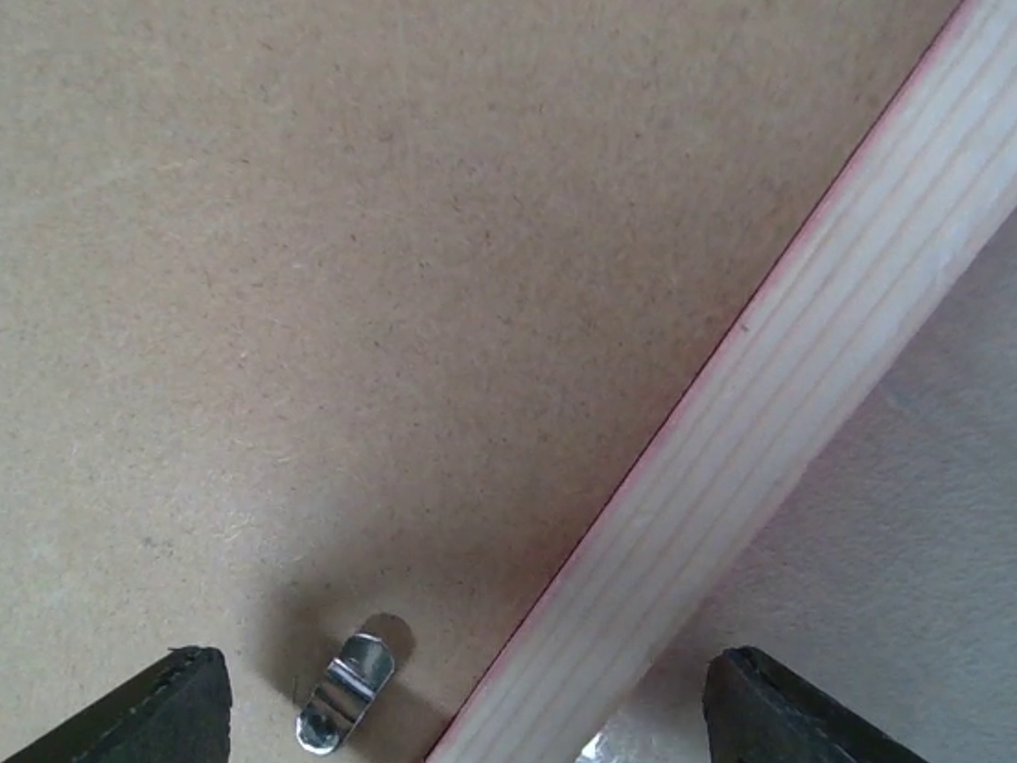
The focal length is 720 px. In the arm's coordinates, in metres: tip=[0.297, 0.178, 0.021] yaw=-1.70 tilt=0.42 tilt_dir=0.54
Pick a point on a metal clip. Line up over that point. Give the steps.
Metal clip: at (362, 668)
Where the gripper would land: (486, 659)
Gap right in the image ≈ -0.020 m
Gap up in the image ≈ -0.005 m
Image right, in the arm's axes = (cos(yaw), sin(yaw)) = (cos(-1.70), sin(-1.70)) = (-0.129, -0.992)
Image up, in the arm's axes = (-sin(yaw), cos(yaw)) = (0.992, -0.129)
Move = gap right × image right + gap up × image up = -0.020 × (-0.129, -0.992) + (-0.005) × (0.992, -0.129) = (-0.002, 0.020) m
Goal = tip + move = (0.297, 0.178) + (-0.002, 0.020) = (0.295, 0.198) m
Distance to move = √((-0.002)² + 0.020²) = 0.02010 m
Already lined up (within 0.02 m)? 0.02010 ≥ 0.02, so no
